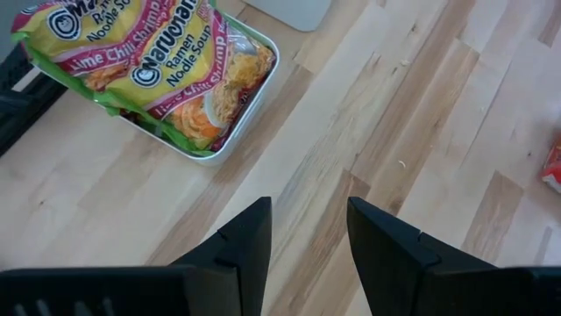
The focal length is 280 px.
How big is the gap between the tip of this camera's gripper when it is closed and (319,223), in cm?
22.6

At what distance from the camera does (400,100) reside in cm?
37.6

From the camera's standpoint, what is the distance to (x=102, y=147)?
0.314 metres

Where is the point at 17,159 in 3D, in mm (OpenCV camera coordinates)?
(-284, -1, 300)

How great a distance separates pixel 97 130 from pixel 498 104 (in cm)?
51.9

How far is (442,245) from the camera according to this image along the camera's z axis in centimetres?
6.8

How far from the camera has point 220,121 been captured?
25.8 centimetres

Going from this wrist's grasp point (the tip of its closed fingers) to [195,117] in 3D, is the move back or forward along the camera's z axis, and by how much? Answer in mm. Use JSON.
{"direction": "forward", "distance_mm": 139}

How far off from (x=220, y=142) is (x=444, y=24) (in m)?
0.376

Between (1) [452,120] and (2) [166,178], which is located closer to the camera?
(2) [166,178]

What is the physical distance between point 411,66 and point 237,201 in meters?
0.297

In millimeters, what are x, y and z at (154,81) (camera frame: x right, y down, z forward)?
(-103, -63, 227)

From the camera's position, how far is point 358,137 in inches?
14.04

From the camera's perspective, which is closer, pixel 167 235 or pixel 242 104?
pixel 242 104

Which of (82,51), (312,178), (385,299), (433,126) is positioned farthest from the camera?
(433,126)

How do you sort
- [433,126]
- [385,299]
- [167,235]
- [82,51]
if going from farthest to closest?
[433,126] > [167,235] > [82,51] > [385,299]

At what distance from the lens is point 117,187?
0.307 m

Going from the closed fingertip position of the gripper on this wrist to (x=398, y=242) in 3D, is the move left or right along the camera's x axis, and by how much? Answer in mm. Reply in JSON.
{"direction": "right", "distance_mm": 18}

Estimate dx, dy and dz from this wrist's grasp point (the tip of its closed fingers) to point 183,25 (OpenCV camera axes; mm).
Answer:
(-92, -130, 124)

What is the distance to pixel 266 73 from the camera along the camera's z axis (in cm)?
27.5

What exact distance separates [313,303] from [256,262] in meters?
0.270

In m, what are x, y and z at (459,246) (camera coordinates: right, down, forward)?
(0.216, 0.105, 0.343)

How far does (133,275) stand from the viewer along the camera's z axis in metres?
0.034

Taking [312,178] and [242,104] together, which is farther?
[312,178]

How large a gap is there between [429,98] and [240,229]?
0.385 m

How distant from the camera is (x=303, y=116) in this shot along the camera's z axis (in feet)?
1.158

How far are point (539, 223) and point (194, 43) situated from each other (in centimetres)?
46.2
